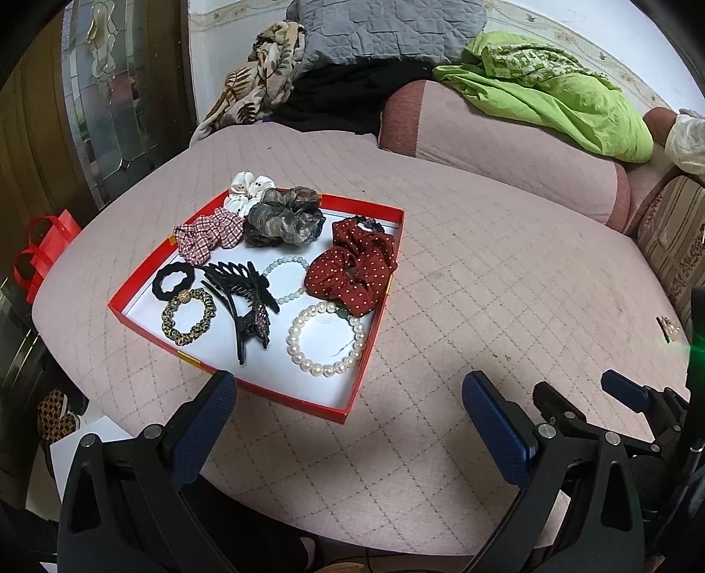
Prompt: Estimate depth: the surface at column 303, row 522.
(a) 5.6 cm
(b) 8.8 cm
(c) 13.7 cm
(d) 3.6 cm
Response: (c)

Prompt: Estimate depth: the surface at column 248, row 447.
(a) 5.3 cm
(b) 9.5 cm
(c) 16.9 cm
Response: (c)

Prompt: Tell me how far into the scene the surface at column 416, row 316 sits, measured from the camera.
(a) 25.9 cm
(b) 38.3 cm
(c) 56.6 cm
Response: (a)

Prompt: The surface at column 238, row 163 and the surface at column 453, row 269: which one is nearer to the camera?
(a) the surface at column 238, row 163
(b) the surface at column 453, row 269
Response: (b)

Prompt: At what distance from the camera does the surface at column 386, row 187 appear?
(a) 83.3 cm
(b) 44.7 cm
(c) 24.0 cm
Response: (b)

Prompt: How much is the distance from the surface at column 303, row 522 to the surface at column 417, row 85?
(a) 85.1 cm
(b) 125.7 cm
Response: (a)

